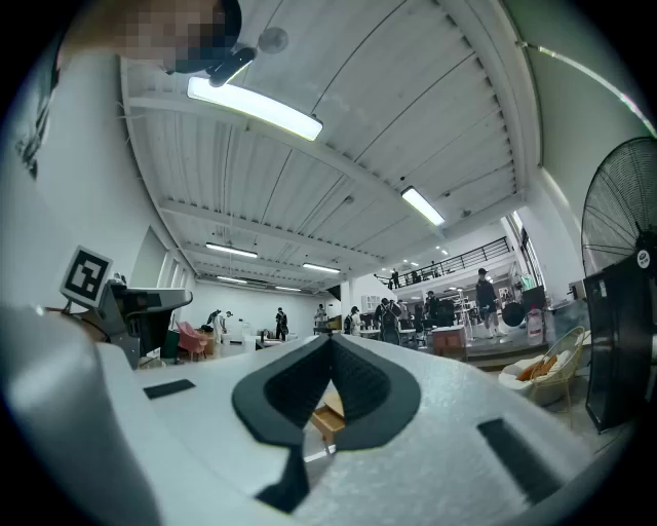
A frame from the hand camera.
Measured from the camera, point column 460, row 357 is 7.1 ft away.
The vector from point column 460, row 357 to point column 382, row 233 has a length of 10.0 ft.
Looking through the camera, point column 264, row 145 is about 4.8 ft away.
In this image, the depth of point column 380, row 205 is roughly 8.1 ft.
